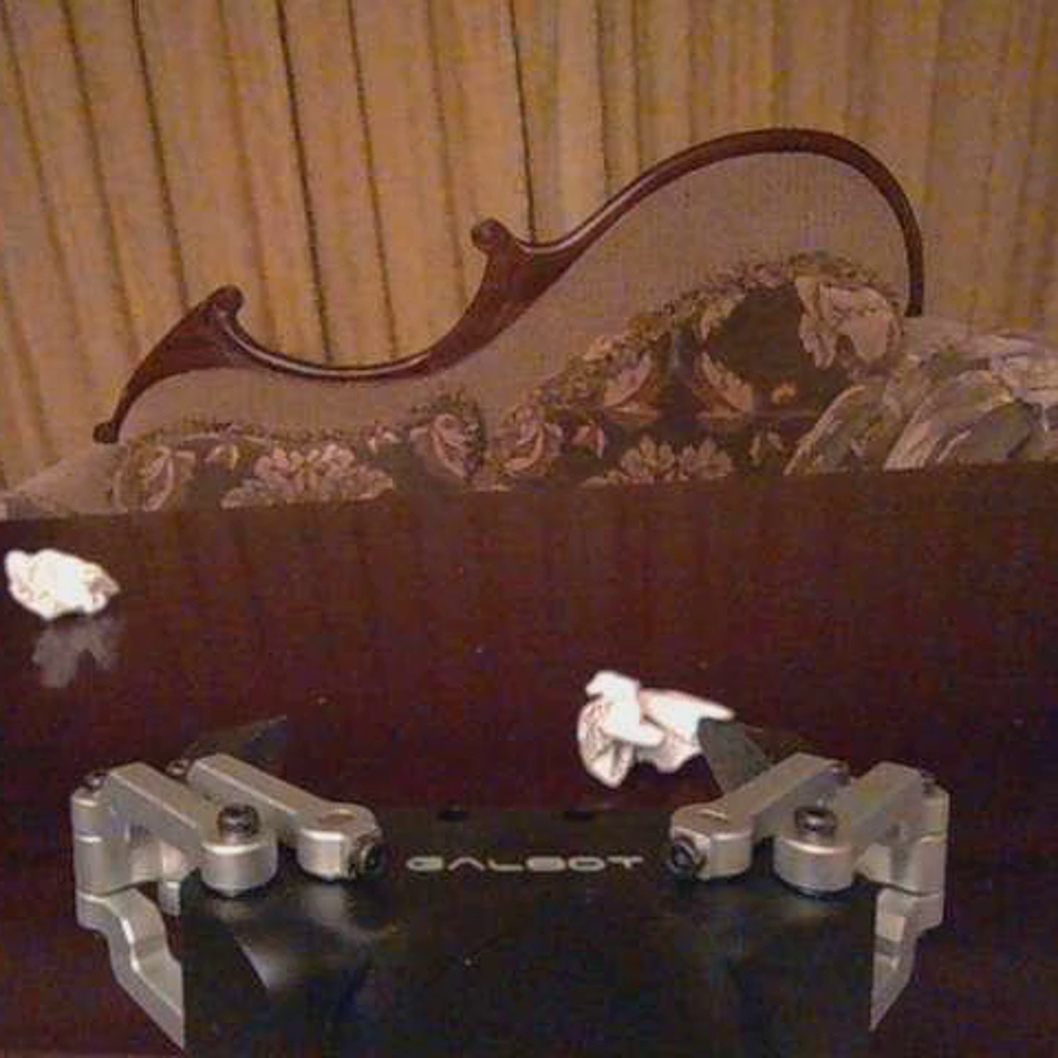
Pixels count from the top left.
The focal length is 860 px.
Input: Quick one: depth of the small white scrap seen at (54, 583)? Report lengths in cm. Roughly is fine.
Output: 48 centimetres
Input: Set the gripper width for the small white scrap seen at (54, 583): how wide is it? Report lengths in cm. Roughly is fine.
Output: 4 centimetres
